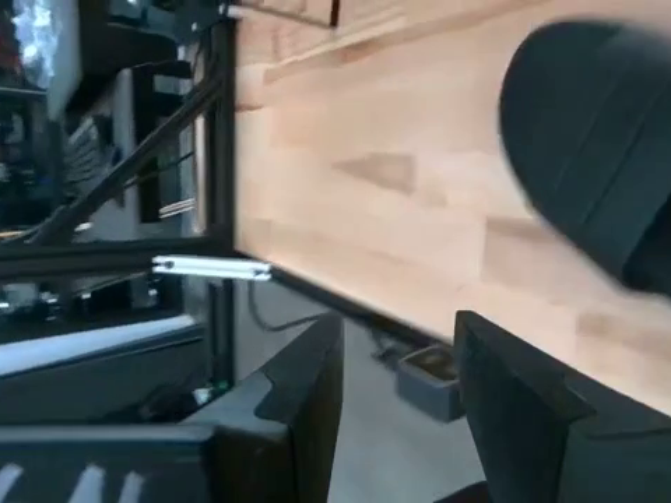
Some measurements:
### Can you estimate how far point (203, 362) is from point (554, 370)? (Unit: mm)
709 mm

### please estimate depth for point (379, 172)
(Unit: mm)
377 mm

### Please tell me the depth of point (554, 370) as seen from the camera. (Unit: mm)
72 mm

### Quick one: depth of point (358, 157)? (Unit: mm)
399 mm

### Depth to point (203, 362), please. (Unit: mm)
721 mm

